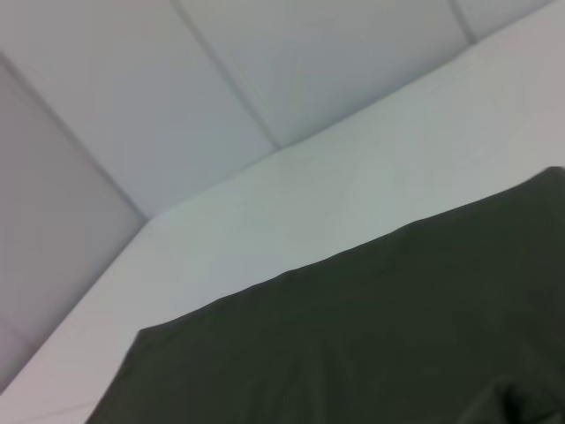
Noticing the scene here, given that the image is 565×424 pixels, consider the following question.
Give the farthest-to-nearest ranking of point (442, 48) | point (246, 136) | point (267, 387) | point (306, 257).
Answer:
1. point (246, 136)
2. point (442, 48)
3. point (306, 257)
4. point (267, 387)

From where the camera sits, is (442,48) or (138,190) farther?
(138,190)

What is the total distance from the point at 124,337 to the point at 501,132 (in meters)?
0.538

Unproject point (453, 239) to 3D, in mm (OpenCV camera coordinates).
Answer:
(138, 23, 447)

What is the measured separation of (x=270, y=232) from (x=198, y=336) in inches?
7.30

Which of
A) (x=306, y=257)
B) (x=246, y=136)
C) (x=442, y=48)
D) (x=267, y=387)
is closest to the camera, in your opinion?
(x=267, y=387)

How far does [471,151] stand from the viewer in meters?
0.560

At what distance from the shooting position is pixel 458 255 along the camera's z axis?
0.424 meters

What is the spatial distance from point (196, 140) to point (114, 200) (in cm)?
26.3

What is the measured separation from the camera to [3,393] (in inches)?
33.61

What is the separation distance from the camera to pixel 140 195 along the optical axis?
1207 mm

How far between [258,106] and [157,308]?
44.7 centimetres

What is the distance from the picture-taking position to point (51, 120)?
1.136 m

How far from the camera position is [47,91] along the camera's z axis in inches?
43.34

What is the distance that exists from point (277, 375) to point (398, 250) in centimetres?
15.4

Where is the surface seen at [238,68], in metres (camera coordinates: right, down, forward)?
(-0.090, -0.264, 0.981)

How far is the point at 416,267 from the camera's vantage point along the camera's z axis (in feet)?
1.465

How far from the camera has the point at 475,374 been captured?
31.9cm

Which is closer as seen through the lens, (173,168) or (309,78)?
(309,78)

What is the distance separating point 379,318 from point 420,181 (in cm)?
20.6

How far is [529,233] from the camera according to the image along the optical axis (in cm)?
39.5

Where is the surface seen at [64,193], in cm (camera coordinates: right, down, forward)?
(-45.8, -4.0, 110.4)

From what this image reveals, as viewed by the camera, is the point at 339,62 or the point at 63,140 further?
the point at 63,140
